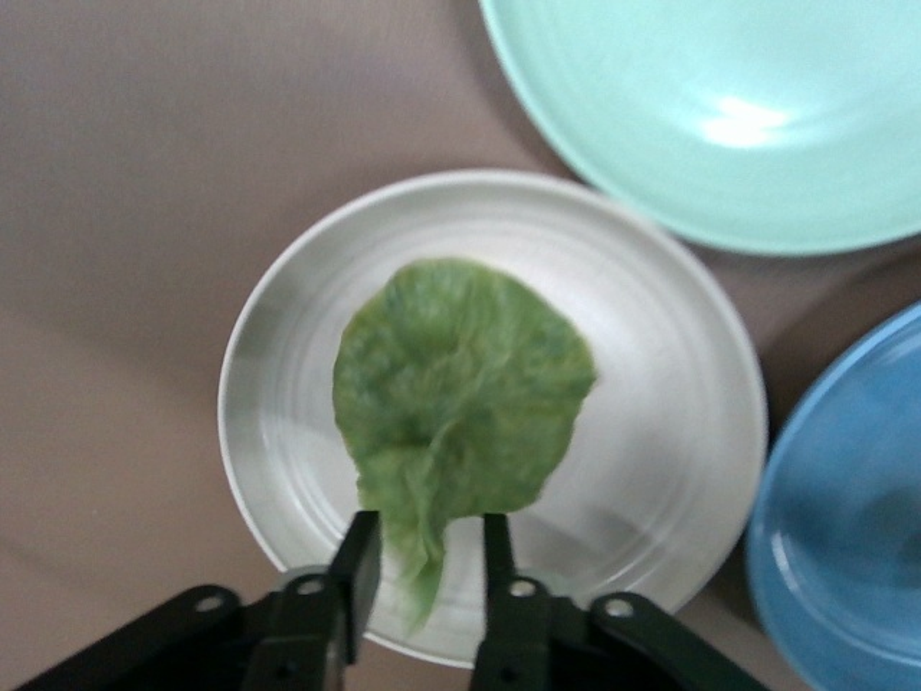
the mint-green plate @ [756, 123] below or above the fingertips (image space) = above
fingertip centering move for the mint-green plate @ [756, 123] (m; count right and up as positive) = 0.102, 0.133
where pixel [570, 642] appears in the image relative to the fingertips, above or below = below
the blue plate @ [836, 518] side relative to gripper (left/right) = right
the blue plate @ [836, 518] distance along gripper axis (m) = 0.047
